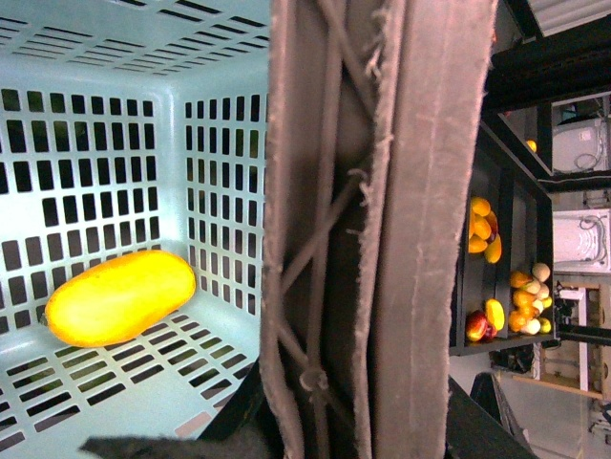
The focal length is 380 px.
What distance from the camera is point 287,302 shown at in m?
0.076

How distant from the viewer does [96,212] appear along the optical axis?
29.4cm

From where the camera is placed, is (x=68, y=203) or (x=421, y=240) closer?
(x=421, y=240)

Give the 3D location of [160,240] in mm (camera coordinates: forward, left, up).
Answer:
(341, 129, -5)

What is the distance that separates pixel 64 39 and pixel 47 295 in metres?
0.184

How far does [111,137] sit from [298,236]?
27.1 cm

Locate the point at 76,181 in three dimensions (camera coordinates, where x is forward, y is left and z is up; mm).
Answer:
(279, 168, 39)

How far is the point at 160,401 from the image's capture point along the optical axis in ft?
0.824

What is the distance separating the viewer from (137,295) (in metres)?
0.291

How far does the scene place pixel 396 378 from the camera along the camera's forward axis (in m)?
0.073

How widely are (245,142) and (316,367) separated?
0.221 metres

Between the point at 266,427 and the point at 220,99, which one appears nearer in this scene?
the point at 266,427

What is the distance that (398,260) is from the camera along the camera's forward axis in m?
0.073

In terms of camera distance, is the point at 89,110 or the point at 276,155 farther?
the point at 89,110

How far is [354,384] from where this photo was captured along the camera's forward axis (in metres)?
0.071

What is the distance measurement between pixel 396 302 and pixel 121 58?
25.0 centimetres

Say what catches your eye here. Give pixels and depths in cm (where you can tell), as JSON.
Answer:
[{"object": "dark rack", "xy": [506, 200]}, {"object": "basket", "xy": [96, 142], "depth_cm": 28.3}, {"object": "mango", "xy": [119, 296], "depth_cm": 28.3}]

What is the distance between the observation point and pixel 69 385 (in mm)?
255
